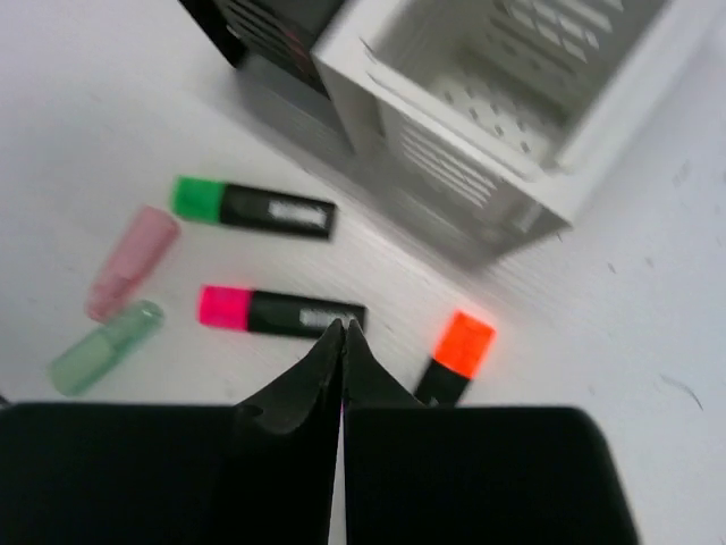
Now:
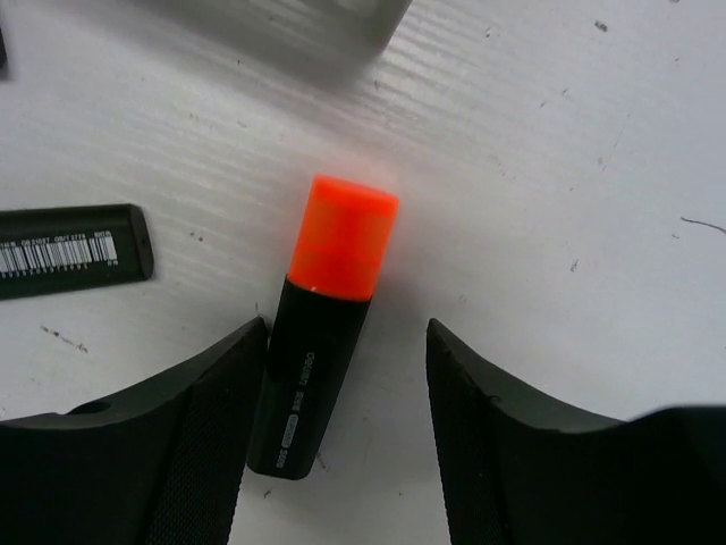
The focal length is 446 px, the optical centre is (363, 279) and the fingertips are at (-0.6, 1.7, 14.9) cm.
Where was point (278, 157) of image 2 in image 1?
[439, 299]
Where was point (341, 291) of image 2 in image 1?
[457, 368]
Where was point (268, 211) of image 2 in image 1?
[428, 324]
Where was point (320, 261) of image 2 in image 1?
[449, 351]
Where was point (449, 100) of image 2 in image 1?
[529, 288]
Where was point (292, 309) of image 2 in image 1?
[430, 372]
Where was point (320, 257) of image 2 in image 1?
[450, 349]
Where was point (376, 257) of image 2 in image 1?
[479, 355]
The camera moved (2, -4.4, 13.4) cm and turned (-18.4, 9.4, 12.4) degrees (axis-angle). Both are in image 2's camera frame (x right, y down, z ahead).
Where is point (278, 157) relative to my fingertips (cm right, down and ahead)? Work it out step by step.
Match in image 1: (439, 299)
Lens distortion: small
With the camera's turn undone = (439, 299) rotated by (18.4, -9.4, -12.4) degrees = (353, 145)
Shift in x = 353 - 278 = 75 px
Pixels from centre = 353 - 363 = -10 px
Depth = (focal length * move right - pixels from centre * move ahead) / shift = (446 * 2 - (-10) * 13.4) / 75 = (892 - (-134)) / 75 = 1026 / 75 = 13.7 cm
Right of the camera = (x - centre x) * depth / focal length = (278 - 363) * 13.7 / 446 = -2.6 cm
Down from the camera = (y - centre y) * depth / focal length = (157 - 279) * 13.7 / 446 = -3.7 cm
Offset = (right, down, depth) - fingertips = (-2.6, -3.7, 13.7) - (-0.6, 1.7, 14.9) = (-2.0, -5.4, -1.2) cm
Is that point where the fingertips would close? no
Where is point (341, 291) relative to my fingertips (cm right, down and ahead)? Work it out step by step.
Match in image 1: (457, 368)
Lens distortion: small
With the camera's turn undone = (457, 368) rotated by (18.4, -9.4, -12.4) degrees = (383, 210)
Shift in y = 210 - 291 = -81 px
Pixels from centre = 210 - 279 = -69 px
Depth = (focal length * move down - pixels from centre * move ahead) / shift = (446 * (-4.4) - (-69) * 13.4) / (-81) = (-1962.4 - (-924.6)) / (-81) = -1037.8 / (-81) = 12.8 cm
Right of the camera = (x - centre x) * depth / focal length = (341 - 363) * 12.8 / 446 = -0.6 cm
Down from the camera = (y - centre y) * depth / focal length = (291 - 279) * 12.8 / 446 = 0.3 cm
Offset = (right, down, depth) - fingertips = (-0.6, 0.3, 12.8) - (-0.6, 1.7, 14.9) = (0.0, -1.4, -2.1) cm
Is that point where the fingertips would close? no
